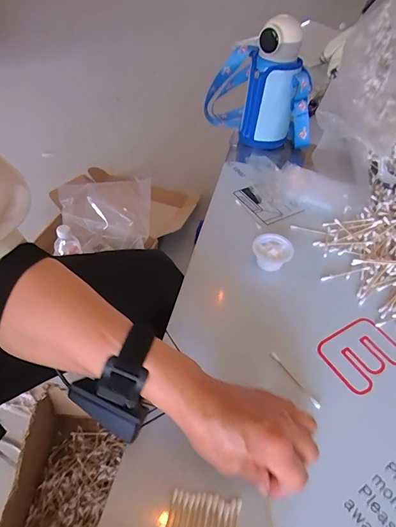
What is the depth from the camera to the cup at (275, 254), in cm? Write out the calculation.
Edges: (252, 250), (294, 250)
True span parallel to the image plane ≈ 5.8 cm
Span in the image = 294 − 252 = 42 px
Focal length ≈ 360 px
Distance = focal length × true span / span in the image = 360 × 5.8 / 42 = 49.7 cm
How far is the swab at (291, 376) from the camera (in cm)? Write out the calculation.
Edges: (271, 353), (319, 409)
True span parallel to the image plane ≈ 8.0 cm
Span in the image = √((319 − 271)² + (409 − 353)²) = 74 px
Distance = focal length × true span / span in the image = 360 × 8.0 / 74 = 38.9 cm
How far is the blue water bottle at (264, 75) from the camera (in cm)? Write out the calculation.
Edges: (274, 16), (274, 149)
True span parallel to the image plane ≈ 24.8 cm
Span in the image = 149 − 16 = 133 px
Distance = focal length × true span / span in the image = 360 × 24.8 / 133 = 67.1 cm
